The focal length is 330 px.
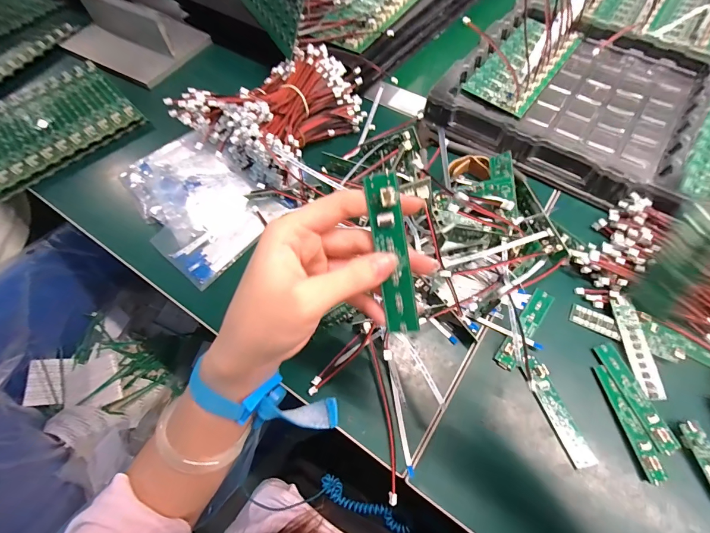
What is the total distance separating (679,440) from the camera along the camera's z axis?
254 mm

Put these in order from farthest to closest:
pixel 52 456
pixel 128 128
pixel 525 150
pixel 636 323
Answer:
pixel 52 456, pixel 128 128, pixel 525 150, pixel 636 323

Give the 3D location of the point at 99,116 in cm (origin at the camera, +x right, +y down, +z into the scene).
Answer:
(-32.9, -19.3, 42.9)

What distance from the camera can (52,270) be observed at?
0.543 meters

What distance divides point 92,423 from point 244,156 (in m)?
0.571

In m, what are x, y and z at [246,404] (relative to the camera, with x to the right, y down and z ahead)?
(-0.065, 0.082, 0.200)

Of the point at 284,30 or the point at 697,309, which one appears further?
the point at 284,30

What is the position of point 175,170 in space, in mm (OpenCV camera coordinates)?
(-193, -103, 359)

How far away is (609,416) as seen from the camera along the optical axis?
0.875ft

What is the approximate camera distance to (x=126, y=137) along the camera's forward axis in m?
0.425

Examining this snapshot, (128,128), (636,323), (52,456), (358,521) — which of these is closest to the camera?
(636,323)

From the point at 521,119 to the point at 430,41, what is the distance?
0.674ft

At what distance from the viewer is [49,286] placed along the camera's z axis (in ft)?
1.825

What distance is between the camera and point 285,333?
0.523ft

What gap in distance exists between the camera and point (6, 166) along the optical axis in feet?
1.256

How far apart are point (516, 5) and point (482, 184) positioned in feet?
1.154

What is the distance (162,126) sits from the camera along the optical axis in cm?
43.7

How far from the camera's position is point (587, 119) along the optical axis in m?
0.413

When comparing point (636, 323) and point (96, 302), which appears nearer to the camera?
point (636, 323)

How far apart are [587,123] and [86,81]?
0.656 m

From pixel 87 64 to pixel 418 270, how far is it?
594 mm

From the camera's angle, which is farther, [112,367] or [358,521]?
[112,367]

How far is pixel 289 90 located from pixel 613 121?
1.269 feet
